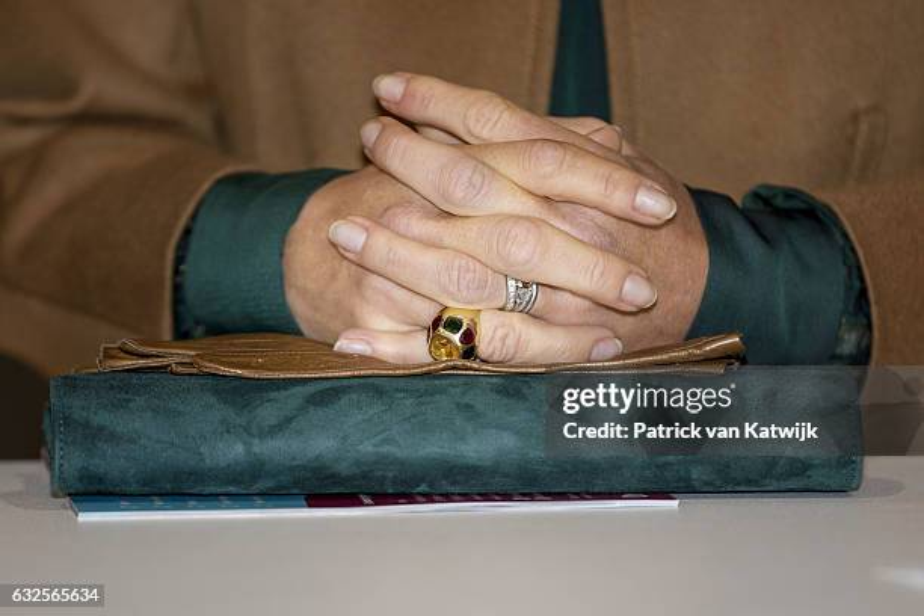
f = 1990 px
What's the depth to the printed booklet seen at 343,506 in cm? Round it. About 71 cm
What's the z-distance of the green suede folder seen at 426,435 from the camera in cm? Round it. About 70 cm
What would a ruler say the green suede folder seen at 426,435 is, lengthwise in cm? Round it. About 29 cm
